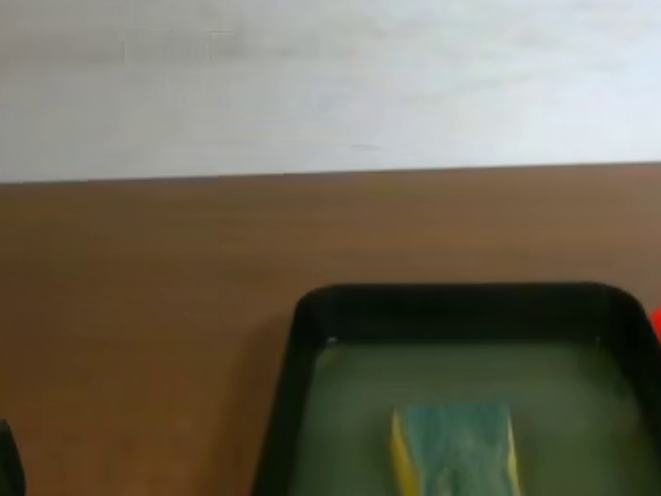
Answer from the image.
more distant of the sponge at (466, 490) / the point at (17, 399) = the point at (17, 399)
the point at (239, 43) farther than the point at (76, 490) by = 273 millimetres
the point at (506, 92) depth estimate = 594 millimetres
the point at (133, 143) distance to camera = 657 millimetres
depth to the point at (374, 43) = 586 millimetres
